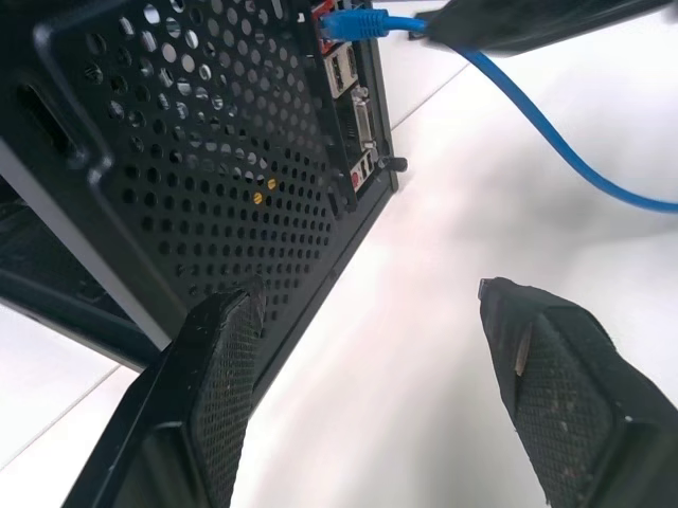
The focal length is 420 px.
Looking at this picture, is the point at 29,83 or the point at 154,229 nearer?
the point at 29,83

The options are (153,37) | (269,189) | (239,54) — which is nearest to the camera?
(153,37)

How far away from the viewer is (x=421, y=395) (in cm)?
18.4

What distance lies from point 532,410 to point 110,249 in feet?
0.38

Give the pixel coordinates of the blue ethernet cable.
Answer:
[551, 132]

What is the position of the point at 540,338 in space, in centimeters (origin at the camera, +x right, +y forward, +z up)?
(3.5, 7.2, -1.4)

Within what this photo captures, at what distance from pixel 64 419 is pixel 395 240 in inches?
8.10

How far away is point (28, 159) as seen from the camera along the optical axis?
3.92 inches

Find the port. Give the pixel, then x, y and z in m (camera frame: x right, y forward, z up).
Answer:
(337, 73), at (-0.001, 0.210, 0.093)

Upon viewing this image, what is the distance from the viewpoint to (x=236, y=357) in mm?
81

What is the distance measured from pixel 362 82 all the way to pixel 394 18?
6.1 cm

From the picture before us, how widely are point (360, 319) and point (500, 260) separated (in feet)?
0.27

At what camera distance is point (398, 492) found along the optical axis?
0.518 ft

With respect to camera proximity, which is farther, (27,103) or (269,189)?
(269,189)

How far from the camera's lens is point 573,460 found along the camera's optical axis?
0.212 ft

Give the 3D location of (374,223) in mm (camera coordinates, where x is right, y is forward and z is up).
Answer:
(23, 275, 22)

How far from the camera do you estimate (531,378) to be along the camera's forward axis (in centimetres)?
7.6

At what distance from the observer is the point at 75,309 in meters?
0.25

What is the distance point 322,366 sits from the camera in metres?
0.21
